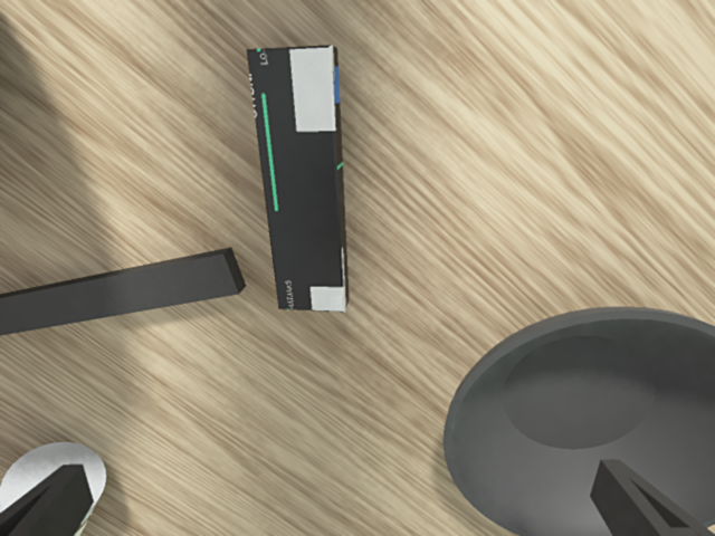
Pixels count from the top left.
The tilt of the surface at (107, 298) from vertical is 90°.
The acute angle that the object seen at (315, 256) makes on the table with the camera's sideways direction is 88°.
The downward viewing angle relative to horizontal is 65°.
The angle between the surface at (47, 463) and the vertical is 0°.
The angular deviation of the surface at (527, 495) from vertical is 41°.
